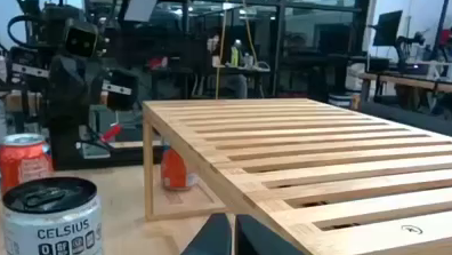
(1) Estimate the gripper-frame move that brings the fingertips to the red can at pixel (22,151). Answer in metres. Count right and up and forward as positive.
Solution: -0.235, -0.083, 0.335
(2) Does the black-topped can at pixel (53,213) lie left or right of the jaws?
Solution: left
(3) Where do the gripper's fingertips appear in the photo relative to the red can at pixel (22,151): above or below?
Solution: Below.
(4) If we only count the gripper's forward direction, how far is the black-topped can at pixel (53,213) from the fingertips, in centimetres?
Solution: 8.6
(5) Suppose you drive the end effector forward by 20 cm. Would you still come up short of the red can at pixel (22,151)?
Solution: Yes.
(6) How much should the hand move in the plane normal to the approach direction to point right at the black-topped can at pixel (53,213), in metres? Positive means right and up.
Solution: -0.094, -0.039
